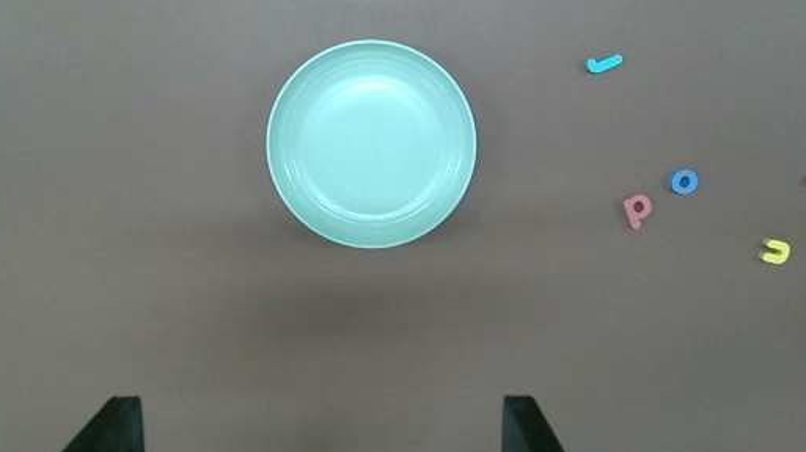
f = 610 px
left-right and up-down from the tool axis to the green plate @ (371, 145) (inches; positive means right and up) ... (1, 2)
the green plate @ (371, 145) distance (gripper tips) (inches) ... 17
